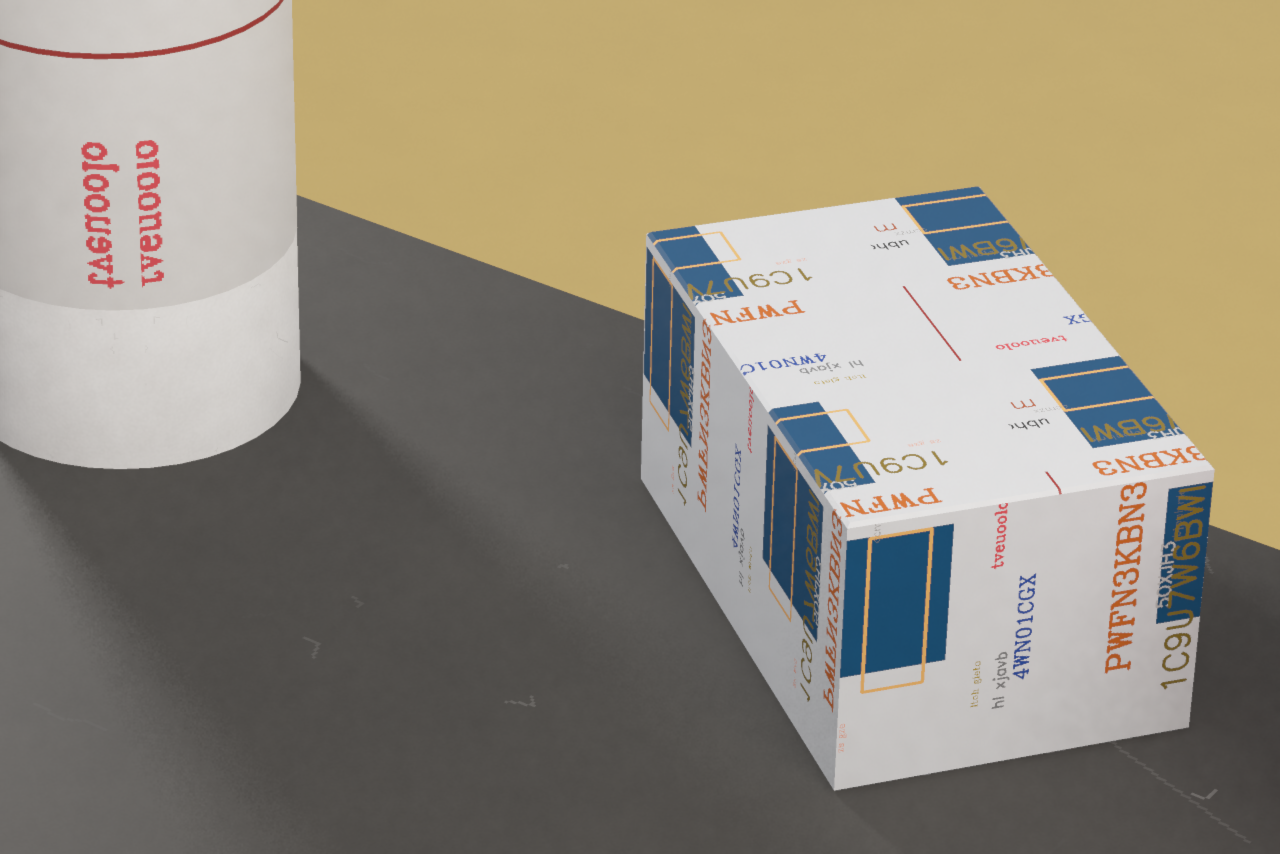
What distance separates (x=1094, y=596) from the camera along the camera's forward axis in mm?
869

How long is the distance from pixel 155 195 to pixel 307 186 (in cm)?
206.8

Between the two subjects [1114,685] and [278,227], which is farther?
[278,227]

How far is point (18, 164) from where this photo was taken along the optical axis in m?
0.939

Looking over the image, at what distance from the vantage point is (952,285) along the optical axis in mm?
922

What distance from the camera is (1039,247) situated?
9.664 feet

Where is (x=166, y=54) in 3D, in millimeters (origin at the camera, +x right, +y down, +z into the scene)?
(-99, -78, 924)

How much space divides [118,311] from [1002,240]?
0.623 ft

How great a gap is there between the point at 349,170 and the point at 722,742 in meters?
2.158

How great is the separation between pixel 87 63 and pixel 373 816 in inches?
6.86

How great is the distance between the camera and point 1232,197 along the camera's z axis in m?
3.012

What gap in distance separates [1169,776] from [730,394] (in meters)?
0.117

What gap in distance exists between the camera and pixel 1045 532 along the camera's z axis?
85.7 centimetres

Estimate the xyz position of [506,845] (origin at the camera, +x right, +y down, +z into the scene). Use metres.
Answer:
(-0.026, 0.081, 0.856)

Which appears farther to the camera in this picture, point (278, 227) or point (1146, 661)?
point (278, 227)

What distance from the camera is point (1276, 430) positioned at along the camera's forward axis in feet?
9.013

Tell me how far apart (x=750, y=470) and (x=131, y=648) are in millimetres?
133

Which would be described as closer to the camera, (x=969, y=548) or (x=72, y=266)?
(x=969, y=548)

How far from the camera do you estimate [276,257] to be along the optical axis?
3.186ft

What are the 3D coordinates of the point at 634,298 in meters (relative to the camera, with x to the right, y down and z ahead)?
(-0.004, -0.083, 2.876)

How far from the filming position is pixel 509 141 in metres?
3.063
